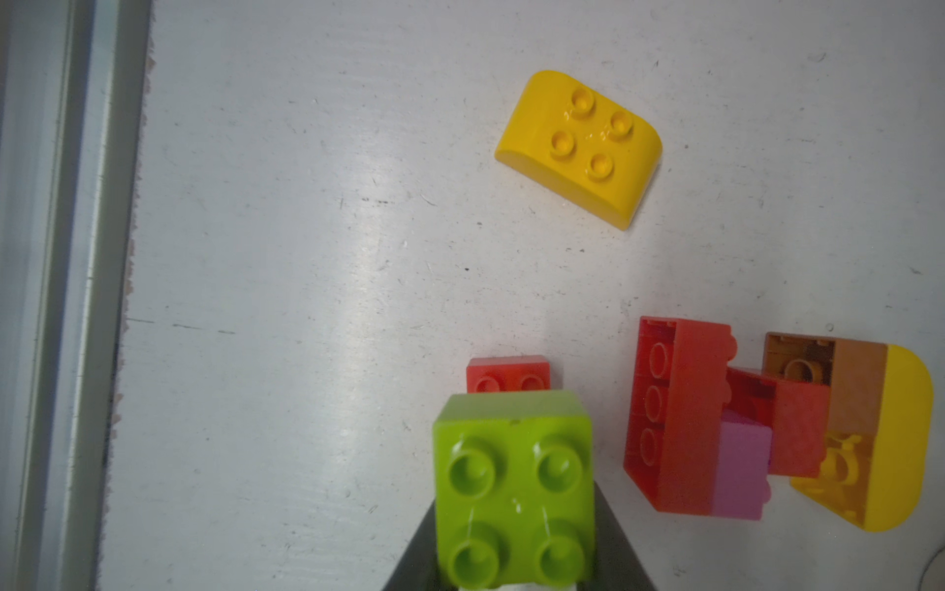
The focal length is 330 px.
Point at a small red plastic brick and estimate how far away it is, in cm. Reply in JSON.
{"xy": [508, 373], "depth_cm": 12.2}
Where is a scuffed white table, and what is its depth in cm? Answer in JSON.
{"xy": [306, 307], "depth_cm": 13.8}
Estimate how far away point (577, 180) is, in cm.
12.5
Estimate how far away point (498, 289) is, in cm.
14.2
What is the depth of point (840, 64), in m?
0.15
